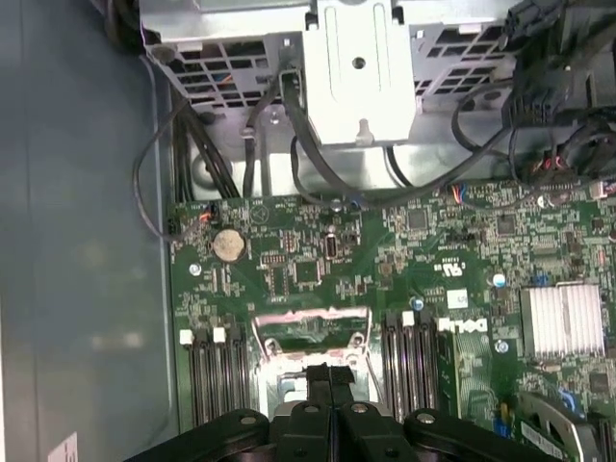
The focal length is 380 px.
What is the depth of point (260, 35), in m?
0.175
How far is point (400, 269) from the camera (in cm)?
24.8
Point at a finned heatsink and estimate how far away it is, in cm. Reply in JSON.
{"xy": [561, 315], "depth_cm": 23.8}
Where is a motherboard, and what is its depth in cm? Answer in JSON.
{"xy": [456, 308], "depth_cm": 24.8}
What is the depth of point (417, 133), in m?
0.266
